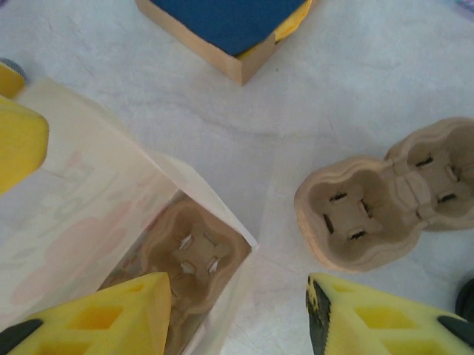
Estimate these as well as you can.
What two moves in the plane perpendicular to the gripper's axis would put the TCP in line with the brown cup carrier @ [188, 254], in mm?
left 53 mm / down 150 mm
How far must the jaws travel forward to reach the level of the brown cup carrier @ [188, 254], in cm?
about 18.9 cm
